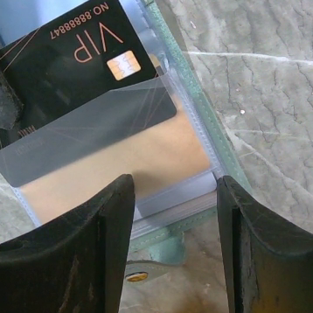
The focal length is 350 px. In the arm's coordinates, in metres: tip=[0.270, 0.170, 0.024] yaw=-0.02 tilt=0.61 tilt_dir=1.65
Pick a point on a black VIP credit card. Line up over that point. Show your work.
Black VIP credit card: pixel (77, 63)
Spot straight below the gripper: (181, 178)
Gap right in the picture ≈ -0.040 m
Gap up in the picture ≈ 0.049 m
Picture right, in the arm's axes = (cos(yaw), sin(yaw)) = (cos(-0.02), sin(-0.02)) = (1.000, -0.020)
Picture up, in the arm's axes = (-sin(yaw), cos(yaw)) = (0.020, 1.000)
Move = gap right · picture right + gap up · picture up = -0.040 · (1.000, -0.020) + 0.049 · (0.020, 1.000) = (-0.039, 0.050) m
Target = tip + move = (0.270, 0.170) + (-0.039, 0.050) = (0.231, 0.220) m
Distance to move = √((-0.039)² + 0.050²) = 0.063 m
Lined up to begin with (within 0.02 m)? 0.063 ≥ 0.02, so no
